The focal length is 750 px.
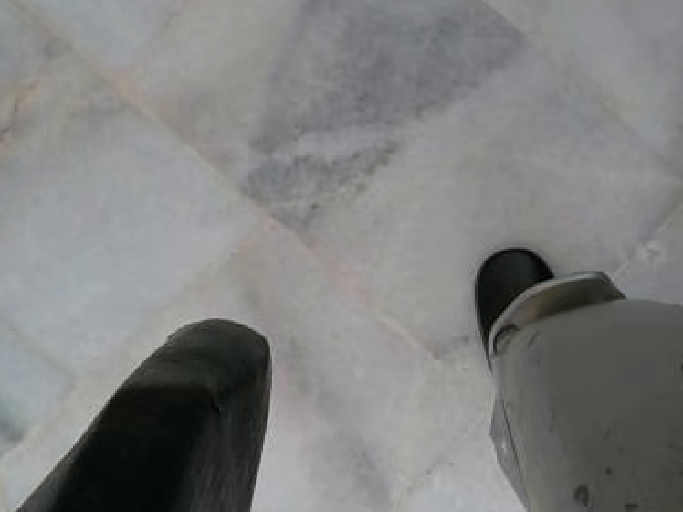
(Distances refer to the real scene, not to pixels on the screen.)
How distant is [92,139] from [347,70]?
0.226 m

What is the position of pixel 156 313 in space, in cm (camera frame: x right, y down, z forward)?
(-15.8, 5.0, 65.6)

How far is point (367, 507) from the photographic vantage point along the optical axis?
631mm

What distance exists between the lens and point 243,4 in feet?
2.036

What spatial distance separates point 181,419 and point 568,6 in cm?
57.9

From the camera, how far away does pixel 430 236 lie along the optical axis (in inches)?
23.77

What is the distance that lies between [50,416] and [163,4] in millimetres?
371

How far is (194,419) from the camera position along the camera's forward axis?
0.070 meters

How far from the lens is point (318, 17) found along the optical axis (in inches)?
24.00

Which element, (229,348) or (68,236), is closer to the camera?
(229,348)

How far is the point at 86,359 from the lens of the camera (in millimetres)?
674

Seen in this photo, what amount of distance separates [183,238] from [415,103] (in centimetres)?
22.6

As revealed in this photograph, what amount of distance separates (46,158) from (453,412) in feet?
1.342

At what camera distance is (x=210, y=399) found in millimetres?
74

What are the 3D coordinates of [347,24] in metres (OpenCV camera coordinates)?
(0.007, -0.186, 0.605)

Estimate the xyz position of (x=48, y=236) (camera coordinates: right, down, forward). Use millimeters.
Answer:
(-250, -16, 670)

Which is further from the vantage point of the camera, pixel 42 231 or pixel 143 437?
pixel 42 231

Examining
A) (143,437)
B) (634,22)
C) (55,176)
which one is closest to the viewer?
(143,437)

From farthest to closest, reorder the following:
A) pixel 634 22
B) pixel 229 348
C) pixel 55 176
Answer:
pixel 55 176
pixel 634 22
pixel 229 348

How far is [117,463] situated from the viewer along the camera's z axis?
6.4 centimetres

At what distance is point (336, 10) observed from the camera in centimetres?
60.6

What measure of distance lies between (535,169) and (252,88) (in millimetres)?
241
